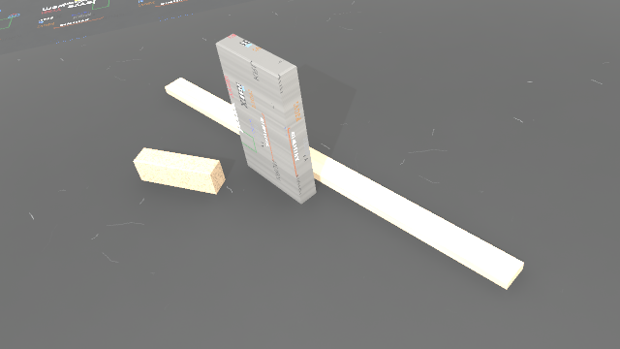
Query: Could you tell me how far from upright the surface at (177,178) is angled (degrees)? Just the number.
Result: 0
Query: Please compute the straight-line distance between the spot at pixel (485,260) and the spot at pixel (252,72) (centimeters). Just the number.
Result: 14.4
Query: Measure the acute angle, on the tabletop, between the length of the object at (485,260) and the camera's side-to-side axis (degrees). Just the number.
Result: 43
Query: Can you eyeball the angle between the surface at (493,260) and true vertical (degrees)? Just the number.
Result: 90
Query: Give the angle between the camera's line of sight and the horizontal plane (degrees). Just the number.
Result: 44
